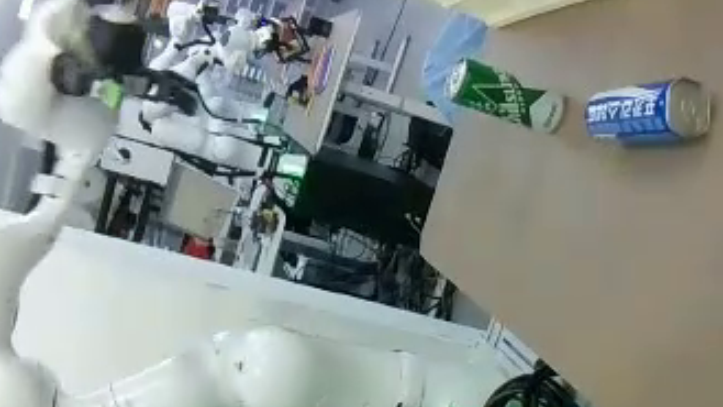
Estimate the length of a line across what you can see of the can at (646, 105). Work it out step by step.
Physical size ≈ 5.3 cm
Edge pixels: (644, 85), (652, 142)
Size in pixels = sqrt((652 - 644)^2 + (142 - 85)^2) = 58 px
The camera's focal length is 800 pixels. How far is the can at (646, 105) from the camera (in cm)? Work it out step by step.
Distance = focal length * physical size / size in pixels = 800 * 5.3 / 58 = 73.1 cm
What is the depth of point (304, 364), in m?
1.011
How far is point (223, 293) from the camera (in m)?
1.307
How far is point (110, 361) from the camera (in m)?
1.287
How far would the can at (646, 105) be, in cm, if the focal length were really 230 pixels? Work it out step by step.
Distance = focal length * physical size / size in pixels = 230 * 5.3 / 58 = 21.0 cm
